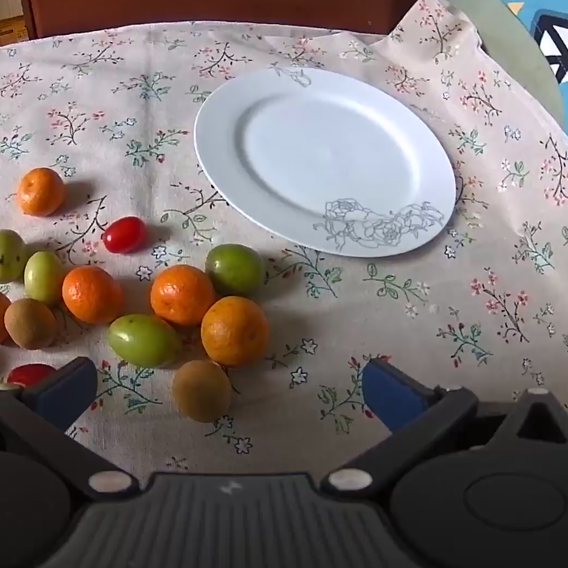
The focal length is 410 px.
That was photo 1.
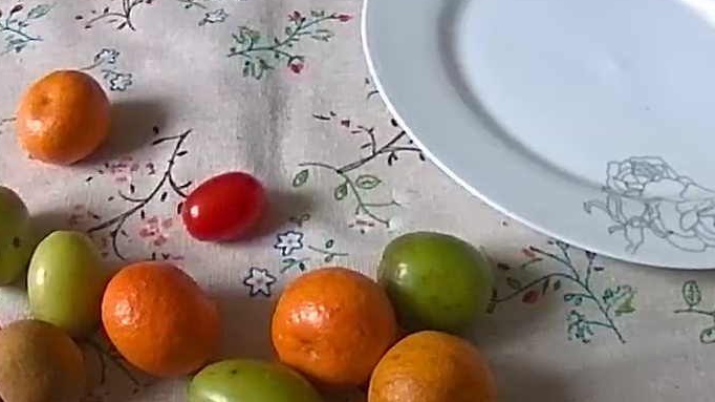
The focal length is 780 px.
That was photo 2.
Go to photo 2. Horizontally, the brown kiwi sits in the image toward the left.
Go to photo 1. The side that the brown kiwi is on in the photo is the left.
